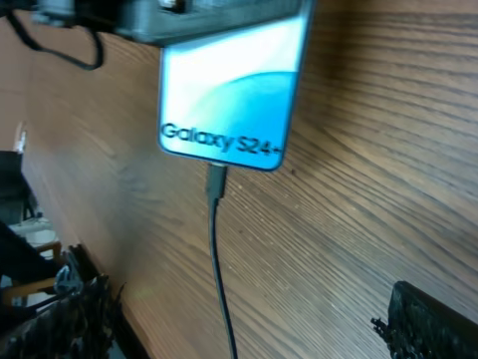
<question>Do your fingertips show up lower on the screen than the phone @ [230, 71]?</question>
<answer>yes</answer>
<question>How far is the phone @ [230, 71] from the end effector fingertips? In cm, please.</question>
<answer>11.8</answer>
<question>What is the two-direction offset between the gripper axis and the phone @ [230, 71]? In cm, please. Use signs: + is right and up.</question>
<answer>[-1.5, 5.2]</answer>
